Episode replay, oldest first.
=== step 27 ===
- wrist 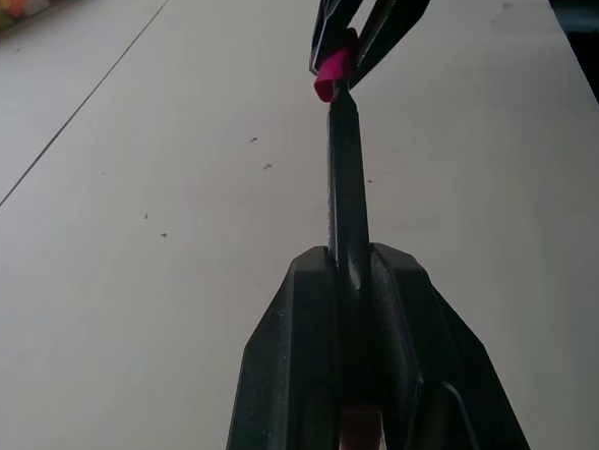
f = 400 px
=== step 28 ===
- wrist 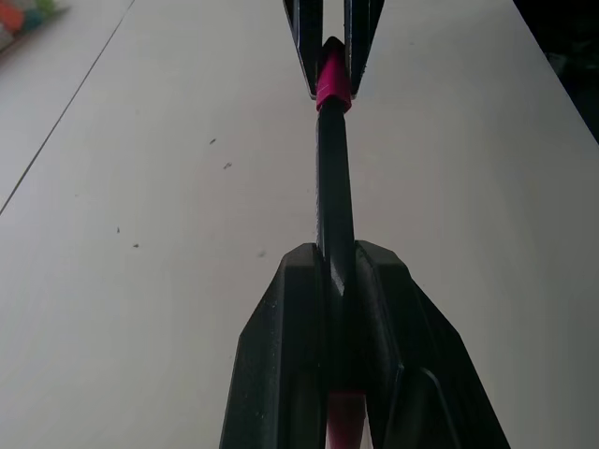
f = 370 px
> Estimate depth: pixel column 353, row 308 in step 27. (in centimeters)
8.1
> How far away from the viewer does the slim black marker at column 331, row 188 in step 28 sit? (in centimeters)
9.7
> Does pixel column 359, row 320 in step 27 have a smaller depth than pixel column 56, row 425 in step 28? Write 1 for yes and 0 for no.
1
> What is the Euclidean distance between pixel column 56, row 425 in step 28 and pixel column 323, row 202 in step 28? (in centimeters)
15.1
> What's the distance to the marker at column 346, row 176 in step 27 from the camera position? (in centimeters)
9.8
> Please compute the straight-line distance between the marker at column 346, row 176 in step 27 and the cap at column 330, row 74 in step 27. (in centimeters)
4.6
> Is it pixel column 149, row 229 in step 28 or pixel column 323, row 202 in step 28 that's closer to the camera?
pixel column 323, row 202 in step 28
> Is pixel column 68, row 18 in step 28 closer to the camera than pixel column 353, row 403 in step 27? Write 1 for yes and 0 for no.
0
